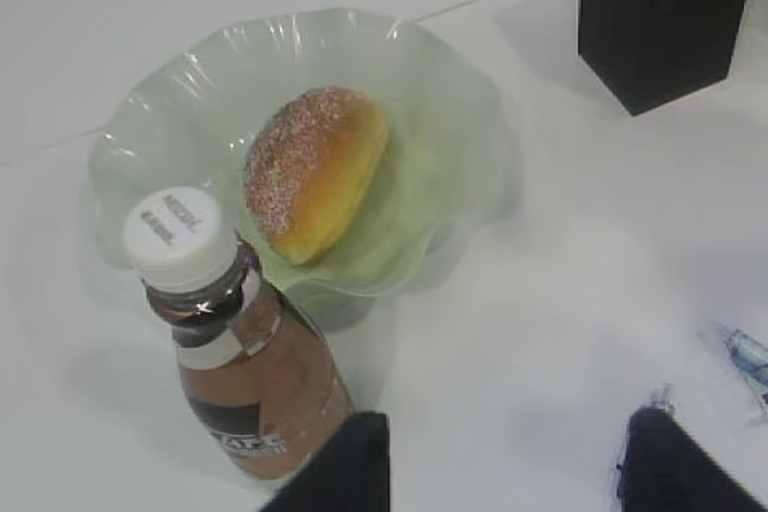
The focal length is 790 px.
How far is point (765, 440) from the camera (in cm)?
36.8
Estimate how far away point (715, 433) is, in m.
0.37
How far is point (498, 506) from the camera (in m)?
0.36
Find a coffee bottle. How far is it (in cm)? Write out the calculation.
Position in the image: (263, 388)
Edge pixels: (179, 367), (276, 291)
Apparent size = sqrt((276 - 179)^2 + (367 - 291)^2) = 123 px
True size ≈ 4.4 cm
Depth = focal length * true size / apparent size = 790 * 4.4 / 123 = 28.3 cm
